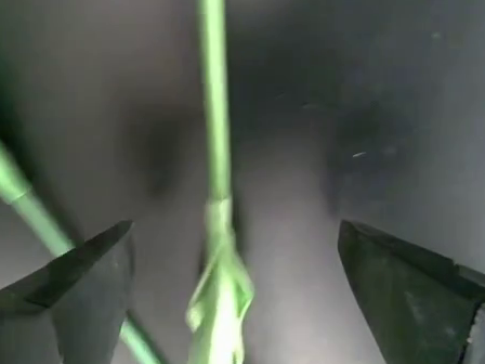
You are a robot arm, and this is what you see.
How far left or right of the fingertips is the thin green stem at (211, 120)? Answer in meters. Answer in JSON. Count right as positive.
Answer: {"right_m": -0.011}
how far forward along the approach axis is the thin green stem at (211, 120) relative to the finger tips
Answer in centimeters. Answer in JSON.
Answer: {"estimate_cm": 1.6}
